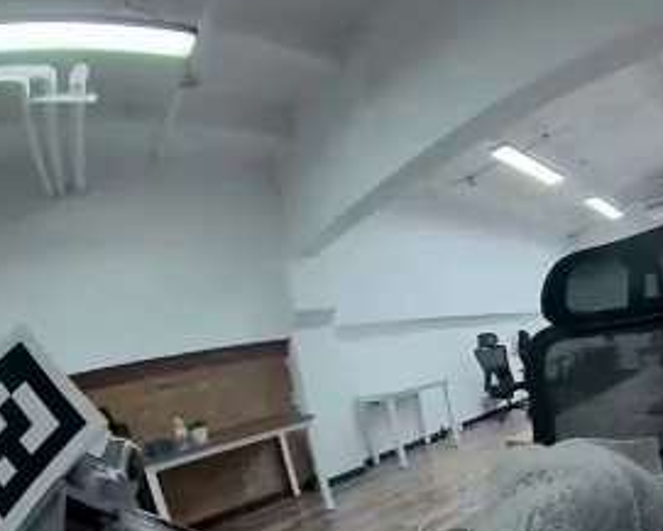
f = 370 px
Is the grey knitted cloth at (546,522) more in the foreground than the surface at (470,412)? yes
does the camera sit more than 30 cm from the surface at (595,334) yes
